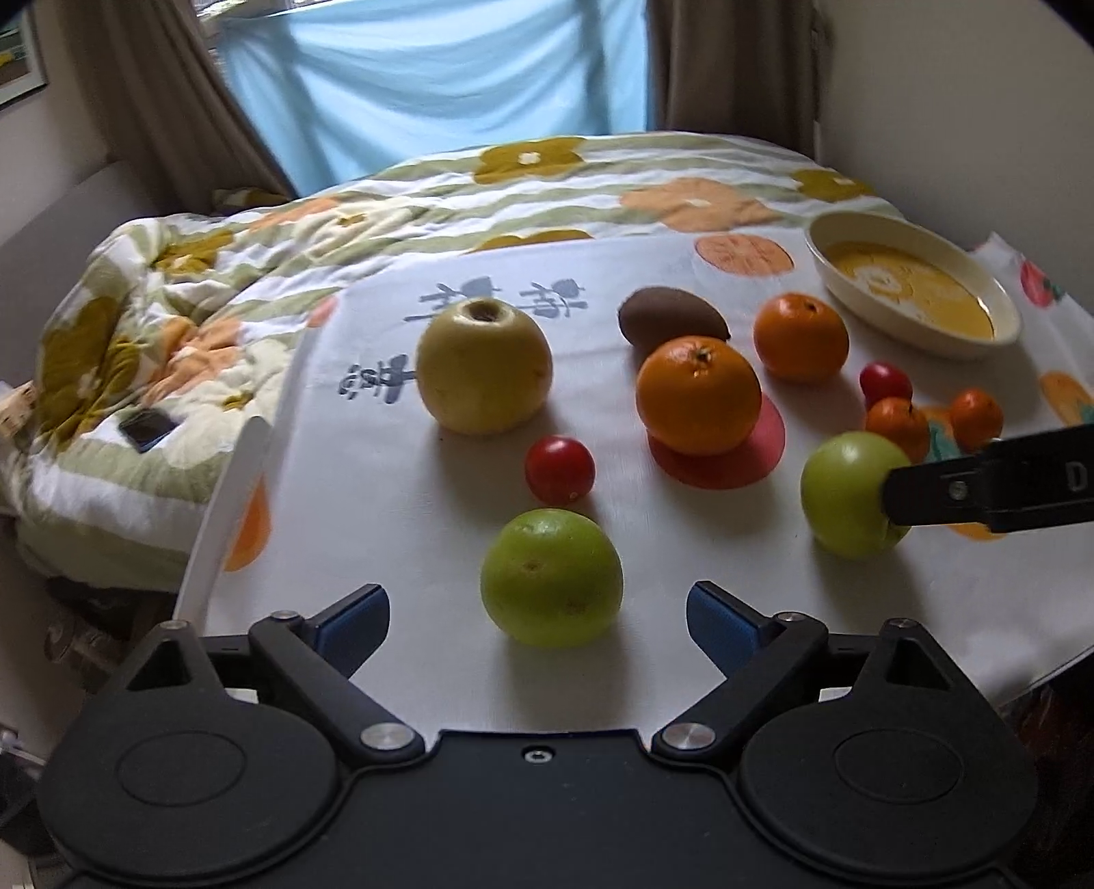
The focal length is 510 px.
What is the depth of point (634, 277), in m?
0.362
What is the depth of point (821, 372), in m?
0.255
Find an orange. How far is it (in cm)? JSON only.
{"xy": [697, 396], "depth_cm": 22.1}
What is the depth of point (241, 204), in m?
1.281
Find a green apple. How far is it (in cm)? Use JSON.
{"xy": [552, 572], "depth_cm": 17.2}
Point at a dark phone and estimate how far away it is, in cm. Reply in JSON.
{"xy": [150, 424], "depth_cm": 65.3}
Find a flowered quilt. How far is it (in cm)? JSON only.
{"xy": [184, 316], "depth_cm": 82.5}
